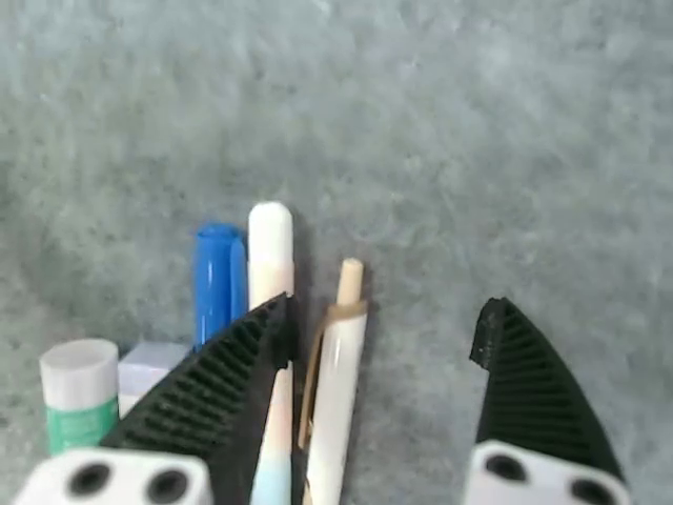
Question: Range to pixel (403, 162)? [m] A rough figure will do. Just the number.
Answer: 0.12

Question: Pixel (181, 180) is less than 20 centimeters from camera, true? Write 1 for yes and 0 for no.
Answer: 1

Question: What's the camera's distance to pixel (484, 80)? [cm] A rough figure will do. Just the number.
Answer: 11

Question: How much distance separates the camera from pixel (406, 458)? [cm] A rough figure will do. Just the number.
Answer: 14

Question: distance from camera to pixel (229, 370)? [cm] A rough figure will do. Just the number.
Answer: 10

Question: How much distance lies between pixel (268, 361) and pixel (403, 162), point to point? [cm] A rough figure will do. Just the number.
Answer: 6

